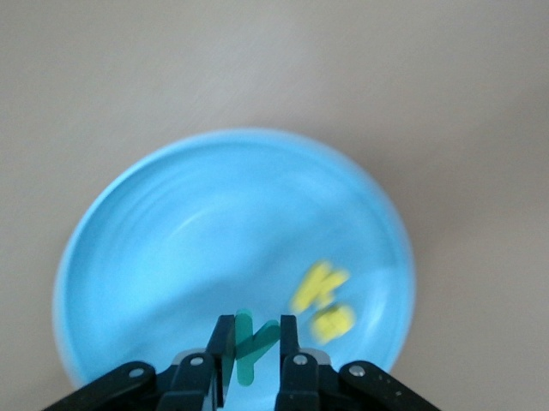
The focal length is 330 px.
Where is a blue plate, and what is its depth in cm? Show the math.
Location: (212, 229)
Endpoints: (62, 261), (409, 245)
Apparent span = sqrt((409 - 62)^2 + (261 - 245)^2) = 347 px
Real span ≈ 20.9 cm
Depth = focal length * real span / apparent span = 330 * 20.9 / 347 = 19.9 cm
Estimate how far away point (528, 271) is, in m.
0.240
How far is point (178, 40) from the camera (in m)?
0.185
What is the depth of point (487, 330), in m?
0.243
